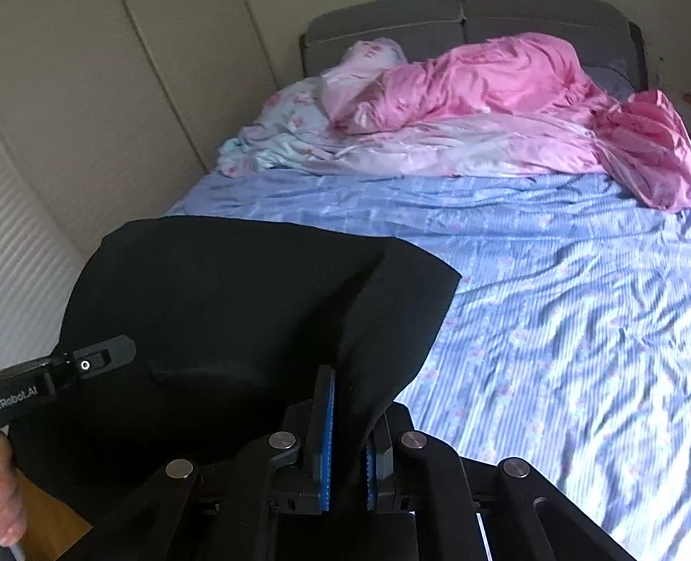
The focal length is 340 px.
Of point <451, 122> and point <268, 67>, the one sitting further away is point <268, 67>.
Seen from the camera, point <257, 47> lies at a depth of 184.6 cm.
The actual distance between point <405, 55> and point <119, 54> is close to 141.0 cm.
The depth of point <405, 55> is 137.0 cm.
In camera coordinates, point <413, 201> has a depth of 61.0 cm.
The camera sees point <119, 54> at a depth of 105.7 cm.
